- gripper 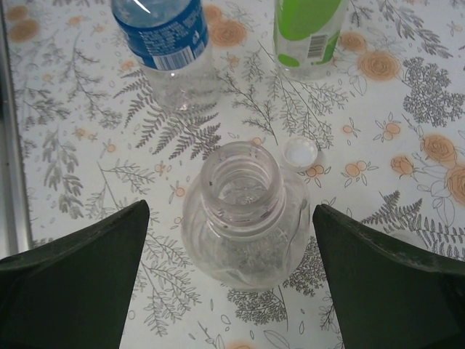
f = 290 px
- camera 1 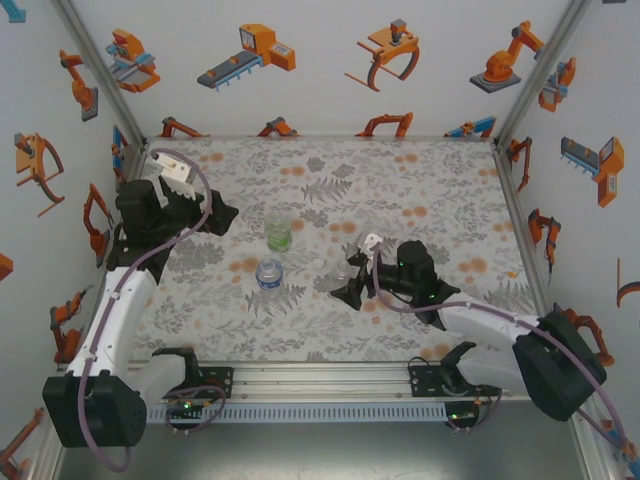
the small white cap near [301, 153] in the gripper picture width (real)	3.1 cm.
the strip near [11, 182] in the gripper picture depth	28.3 cm.
